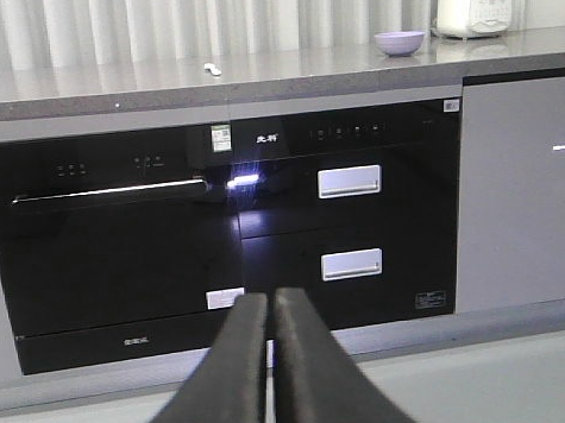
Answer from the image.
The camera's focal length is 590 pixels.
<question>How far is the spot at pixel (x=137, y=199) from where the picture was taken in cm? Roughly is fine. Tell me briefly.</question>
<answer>Roughly 139 centimetres.</answer>
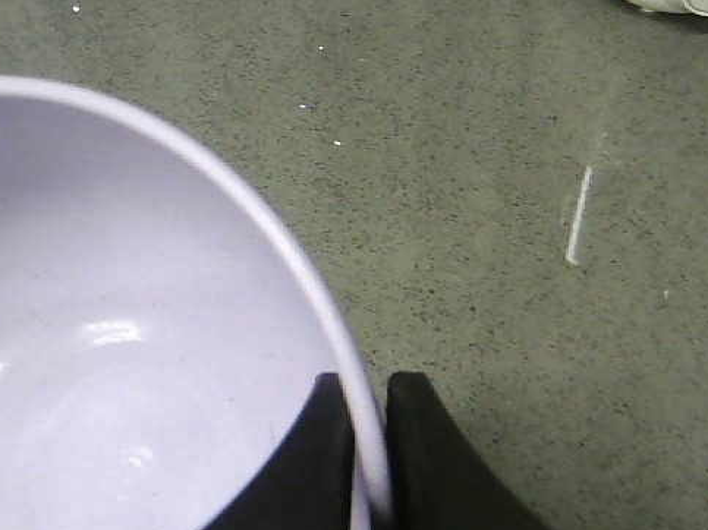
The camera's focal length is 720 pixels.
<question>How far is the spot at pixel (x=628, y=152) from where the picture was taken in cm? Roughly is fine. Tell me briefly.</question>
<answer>Roughly 49 centimetres.</answer>
